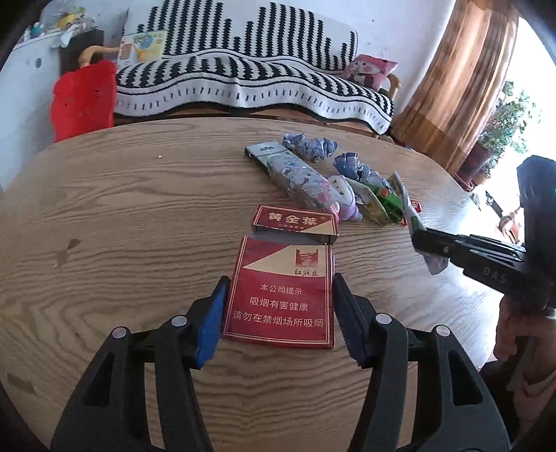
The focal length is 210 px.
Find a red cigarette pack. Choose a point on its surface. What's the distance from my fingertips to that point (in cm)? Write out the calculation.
Where the fingertips would meet: pixel (278, 281), depth ≈ 13.1 cm
Red cigarette pack: pixel (280, 296), depth ≈ 10.6 cm
Forward = object depth - fingertip depth = 10.6 - 13.1 = -2.5 cm
Right of the fingertips ≈ 0.1 cm
Down from the fingertips ≈ 0.1 cm
Distance = √(forward² + right² + down²) = √((-2.5)² + 0.1² + 0.1²) = 2.5 cm
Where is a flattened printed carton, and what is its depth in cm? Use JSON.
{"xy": [267, 149], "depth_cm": 29.5}
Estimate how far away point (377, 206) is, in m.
0.254
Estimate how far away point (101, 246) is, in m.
0.157
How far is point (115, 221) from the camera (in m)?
0.179
